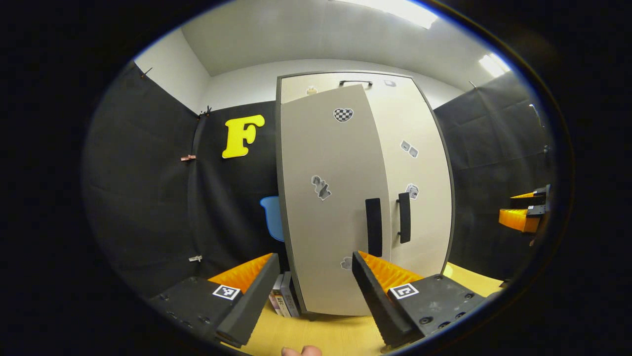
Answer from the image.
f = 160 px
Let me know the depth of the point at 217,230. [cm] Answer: Estimated at 79.7 cm.
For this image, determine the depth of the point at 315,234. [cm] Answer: It's roughly 37.9 cm from the lens.
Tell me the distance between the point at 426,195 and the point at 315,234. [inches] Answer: Somewhere around 13.6 in.
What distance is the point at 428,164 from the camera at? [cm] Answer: 39.0 cm.
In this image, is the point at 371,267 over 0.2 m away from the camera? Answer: No
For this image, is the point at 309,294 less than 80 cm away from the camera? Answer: Yes
